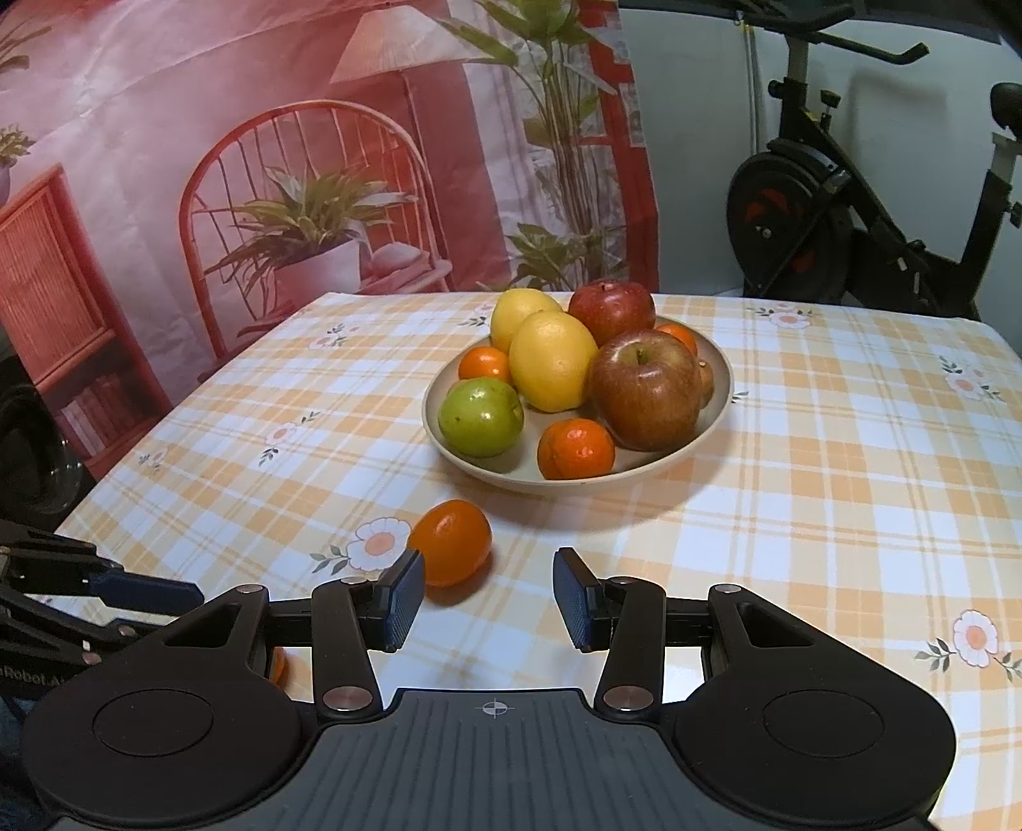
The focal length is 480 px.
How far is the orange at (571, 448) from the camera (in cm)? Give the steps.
Actual size ≈ 3.8 cm
Opposite edges: (537, 452), (614, 444)
Apparent size = √((614 - 537)² + (452 - 444)²) = 77 px
Distance = focal length × actual size / apparent size = 480 × 3.8 / 77 = 23.7 cm
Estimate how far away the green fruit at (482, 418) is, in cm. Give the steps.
Actual size ≈ 4.8 cm
Opposite edges: (438, 418), (523, 418)
Apparent size = 523 - 438 = 85 px
Distance = focal length × actual size / apparent size = 480 × 4.8 / 85 = 27.1 cm
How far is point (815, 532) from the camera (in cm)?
18.8
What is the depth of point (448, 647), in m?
0.195
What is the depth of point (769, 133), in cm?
108.8
